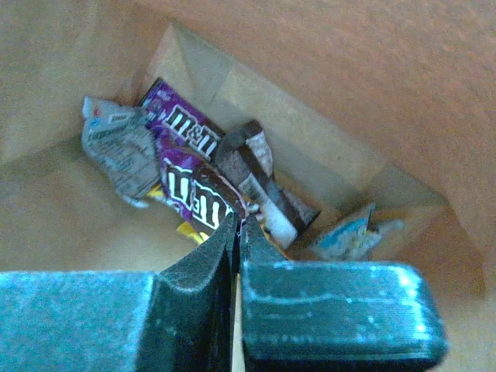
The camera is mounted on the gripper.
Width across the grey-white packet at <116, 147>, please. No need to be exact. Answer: Best guess: 6 centimetres.
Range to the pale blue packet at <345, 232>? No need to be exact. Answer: 29 centimetres, roughly.
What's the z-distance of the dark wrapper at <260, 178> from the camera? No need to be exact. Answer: 29 centimetres or so.
